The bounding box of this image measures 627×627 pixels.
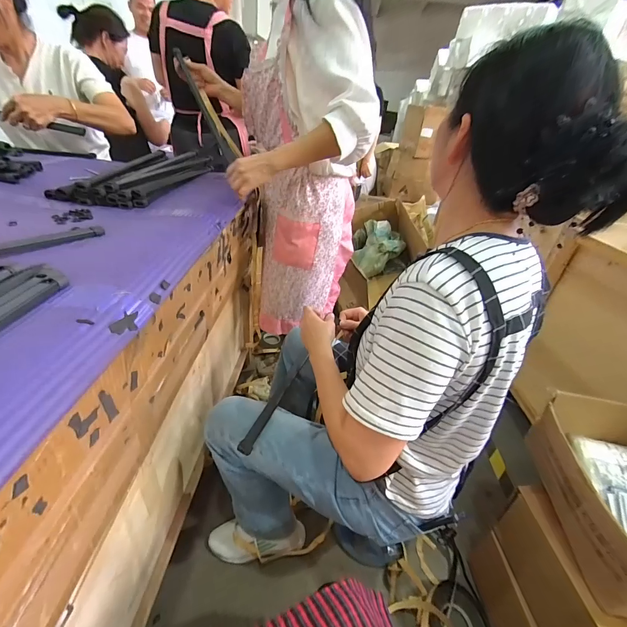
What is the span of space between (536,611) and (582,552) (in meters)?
0.179

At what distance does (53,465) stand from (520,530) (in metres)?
0.884

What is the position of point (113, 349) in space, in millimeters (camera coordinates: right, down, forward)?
(-204, 37, 326)

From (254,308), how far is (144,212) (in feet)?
2.205

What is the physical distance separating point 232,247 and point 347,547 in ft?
2.917

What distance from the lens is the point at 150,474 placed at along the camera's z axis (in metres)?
0.608

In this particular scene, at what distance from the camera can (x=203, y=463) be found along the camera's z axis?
92.0 centimetres

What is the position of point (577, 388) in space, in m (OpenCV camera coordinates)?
(0.918, 0.261, 1.108)

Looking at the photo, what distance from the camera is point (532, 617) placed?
0.654 m

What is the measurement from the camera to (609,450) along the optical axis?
2.303 ft

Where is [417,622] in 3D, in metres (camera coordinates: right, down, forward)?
(0.241, 0.714, 0.737)

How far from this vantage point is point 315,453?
24.26 inches

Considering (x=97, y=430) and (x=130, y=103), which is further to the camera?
(x=130, y=103)

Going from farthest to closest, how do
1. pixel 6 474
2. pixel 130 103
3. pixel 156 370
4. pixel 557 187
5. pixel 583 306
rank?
1. pixel 130 103
2. pixel 583 306
3. pixel 156 370
4. pixel 557 187
5. pixel 6 474

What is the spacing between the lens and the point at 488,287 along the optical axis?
0.358 m

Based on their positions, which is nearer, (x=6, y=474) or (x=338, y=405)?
(x=6, y=474)

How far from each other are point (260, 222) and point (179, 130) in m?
0.960

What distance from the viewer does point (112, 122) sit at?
1134 millimetres

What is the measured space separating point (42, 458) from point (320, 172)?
0.736 m

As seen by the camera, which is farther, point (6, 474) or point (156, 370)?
point (156, 370)

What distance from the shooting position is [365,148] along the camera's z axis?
0.672 metres

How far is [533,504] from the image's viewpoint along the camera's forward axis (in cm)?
68.2

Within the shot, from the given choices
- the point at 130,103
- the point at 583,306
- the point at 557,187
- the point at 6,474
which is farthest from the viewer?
the point at 130,103
